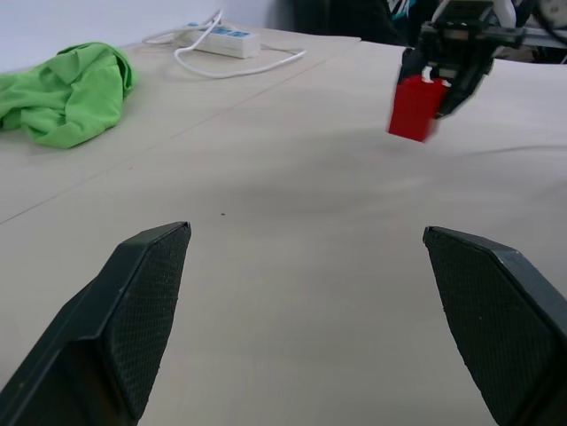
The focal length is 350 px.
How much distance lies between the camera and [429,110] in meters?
0.30

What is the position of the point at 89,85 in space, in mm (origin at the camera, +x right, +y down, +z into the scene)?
(-227, -150, 405)

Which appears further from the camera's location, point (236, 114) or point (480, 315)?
point (236, 114)

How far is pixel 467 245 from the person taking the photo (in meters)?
0.08

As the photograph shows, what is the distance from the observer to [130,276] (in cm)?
6.6

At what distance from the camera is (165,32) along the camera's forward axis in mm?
710

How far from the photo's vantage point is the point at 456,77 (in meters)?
0.29

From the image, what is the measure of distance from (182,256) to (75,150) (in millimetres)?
335

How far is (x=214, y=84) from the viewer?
520 millimetres

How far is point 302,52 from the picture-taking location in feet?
2.12

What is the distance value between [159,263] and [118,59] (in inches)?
18.05

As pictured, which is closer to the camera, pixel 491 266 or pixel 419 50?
pixel 491 266

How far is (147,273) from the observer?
2.80 inches

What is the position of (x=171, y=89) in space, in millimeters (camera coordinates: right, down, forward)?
(-164, -183, 511)

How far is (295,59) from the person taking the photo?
0.63 metres

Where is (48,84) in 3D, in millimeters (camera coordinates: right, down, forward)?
(-289, -159, 425)

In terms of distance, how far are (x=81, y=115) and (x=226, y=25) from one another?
562 mm

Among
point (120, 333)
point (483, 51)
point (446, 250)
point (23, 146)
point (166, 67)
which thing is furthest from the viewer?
point (166, 67)

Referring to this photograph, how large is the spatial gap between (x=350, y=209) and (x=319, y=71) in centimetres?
37.9

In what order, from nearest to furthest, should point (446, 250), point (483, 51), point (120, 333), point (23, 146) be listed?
point (120, 333) < point (446, 250) < point (483, 51) < point (23, 146)

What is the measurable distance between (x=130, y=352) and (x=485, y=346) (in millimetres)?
71

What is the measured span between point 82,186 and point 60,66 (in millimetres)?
218

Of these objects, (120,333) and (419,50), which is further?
(419,50)
